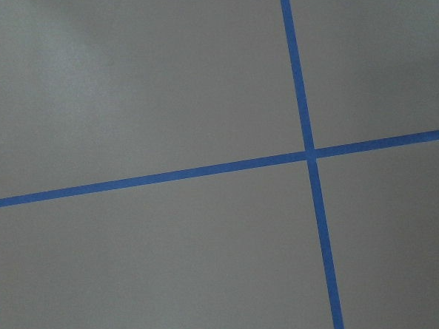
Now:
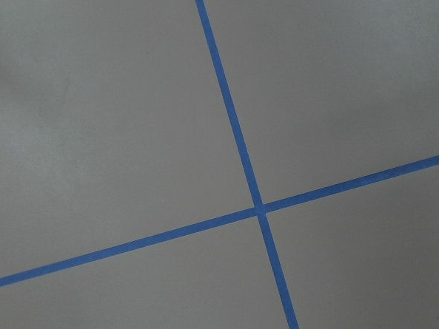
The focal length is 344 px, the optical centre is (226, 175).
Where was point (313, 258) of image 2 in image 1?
[360, 209]
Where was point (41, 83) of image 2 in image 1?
out of view
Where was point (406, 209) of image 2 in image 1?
out of view
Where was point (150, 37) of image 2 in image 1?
out of view
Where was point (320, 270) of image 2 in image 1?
[366, 223]
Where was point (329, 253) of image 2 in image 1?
[377, 206]
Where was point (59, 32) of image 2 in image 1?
out of view
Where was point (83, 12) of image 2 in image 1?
out of view
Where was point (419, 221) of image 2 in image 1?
out of view
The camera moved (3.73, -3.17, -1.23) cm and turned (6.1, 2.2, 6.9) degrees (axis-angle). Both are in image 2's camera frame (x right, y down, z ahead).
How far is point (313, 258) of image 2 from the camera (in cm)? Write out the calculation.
Same point in image 1: (360, 209)
Lens distortion: small
Corrected for the turn = (360, 209) rotated by (-6.1, -2.2, -6.9) degrees = (352, 230)
Parallax in x = 352 - 313 = 39 px
Pixels from centre = 352 - 226 = 126 px
Depth = (focal length * move right - pixels from centre * move ahead) / parallax = (344 * 3.73 - 126 * (-1.23)) / 39 = (1283.12 - (-154.98)) / 39 = 1438.1 / 39 = 36.9 cm
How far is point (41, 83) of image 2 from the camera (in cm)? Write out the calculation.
Same point in image 1: out of view, so can't triangulate
Depth ~ 44.7 cm
